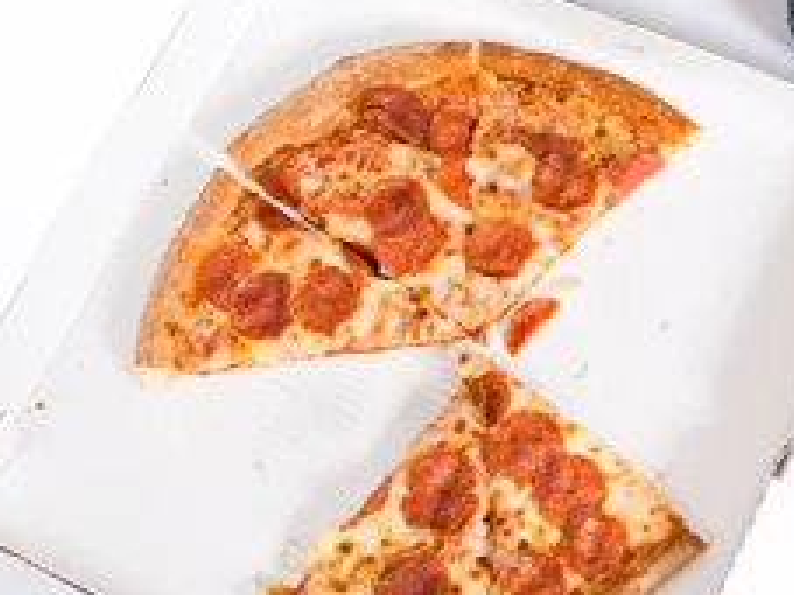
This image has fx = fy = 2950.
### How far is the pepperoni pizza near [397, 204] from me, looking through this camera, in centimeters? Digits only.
149

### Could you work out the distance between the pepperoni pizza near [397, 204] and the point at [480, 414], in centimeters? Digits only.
12

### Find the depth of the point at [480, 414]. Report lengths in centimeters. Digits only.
144

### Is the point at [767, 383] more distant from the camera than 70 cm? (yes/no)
yes

